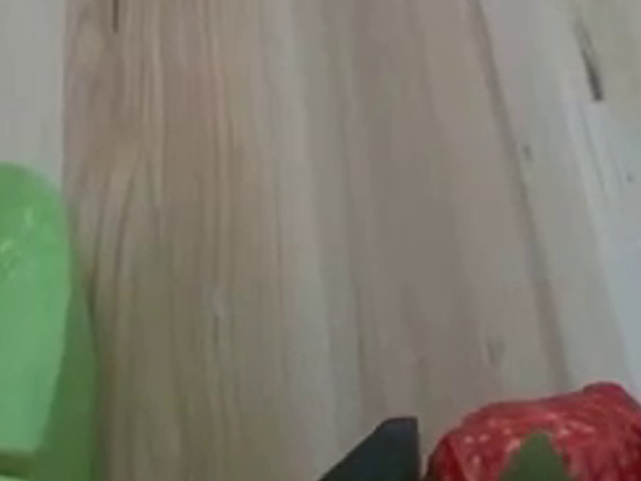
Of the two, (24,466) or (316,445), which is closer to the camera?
(24,466)

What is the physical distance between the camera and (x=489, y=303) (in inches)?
5.04

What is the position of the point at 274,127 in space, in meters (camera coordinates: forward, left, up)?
(0.151, 0.007, 0.019)

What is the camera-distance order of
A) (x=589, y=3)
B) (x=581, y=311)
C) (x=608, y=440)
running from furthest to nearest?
(x=589, y=3) → (x=581, y=311) → (x=608, y=440)

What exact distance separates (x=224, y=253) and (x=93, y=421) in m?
0.033

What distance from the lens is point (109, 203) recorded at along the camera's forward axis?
0.153 meters

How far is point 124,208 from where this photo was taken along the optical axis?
15.2 cm

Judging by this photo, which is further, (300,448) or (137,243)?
(137,243)

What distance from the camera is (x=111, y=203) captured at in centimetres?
15.3

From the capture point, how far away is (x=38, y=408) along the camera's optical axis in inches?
4.19

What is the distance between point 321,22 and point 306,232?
4.2 centimetres

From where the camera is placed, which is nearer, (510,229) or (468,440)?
(468,440)

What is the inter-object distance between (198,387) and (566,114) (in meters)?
0.073

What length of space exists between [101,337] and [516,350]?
0.066 meters

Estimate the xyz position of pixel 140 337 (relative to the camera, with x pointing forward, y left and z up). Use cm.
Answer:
(14.0, 2.8, -1.6)

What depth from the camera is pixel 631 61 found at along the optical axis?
0.140 m

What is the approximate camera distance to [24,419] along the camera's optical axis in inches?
4.14

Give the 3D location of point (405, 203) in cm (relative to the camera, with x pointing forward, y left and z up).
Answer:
(13.9, -1.4, 0.6)

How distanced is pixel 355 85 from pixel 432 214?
2.9 centimetres

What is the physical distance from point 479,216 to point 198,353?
0.160ft

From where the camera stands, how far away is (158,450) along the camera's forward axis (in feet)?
0.431

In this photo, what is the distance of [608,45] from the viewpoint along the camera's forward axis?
0.142 m

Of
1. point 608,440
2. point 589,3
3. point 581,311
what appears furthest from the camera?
point 589,3
